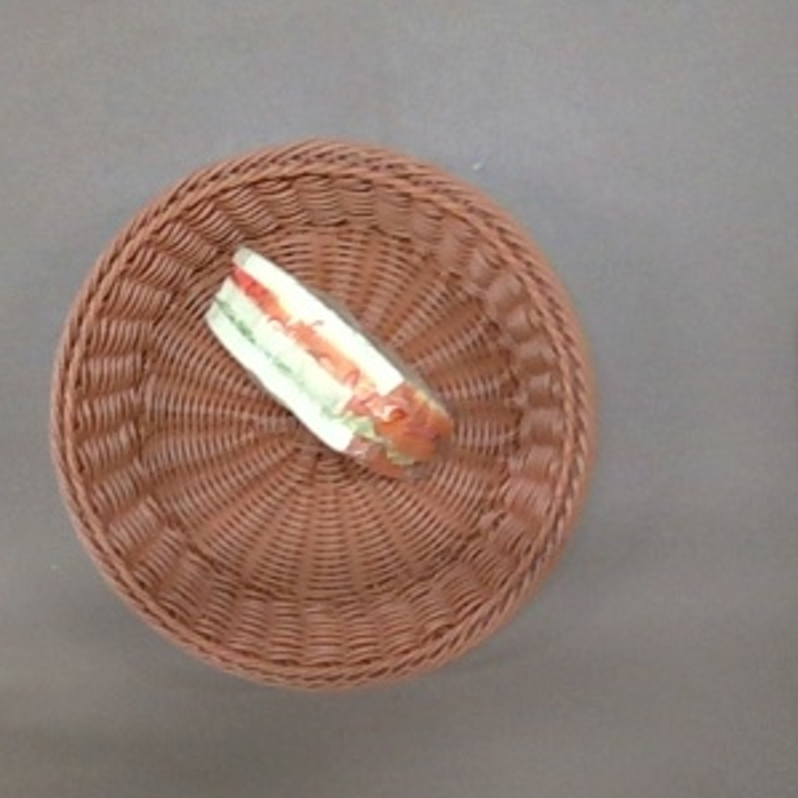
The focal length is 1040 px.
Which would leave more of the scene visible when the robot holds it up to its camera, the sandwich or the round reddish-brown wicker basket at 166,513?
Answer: the sandwich
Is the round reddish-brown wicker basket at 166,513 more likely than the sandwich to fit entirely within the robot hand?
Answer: no
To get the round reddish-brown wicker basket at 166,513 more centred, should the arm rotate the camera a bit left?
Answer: yes
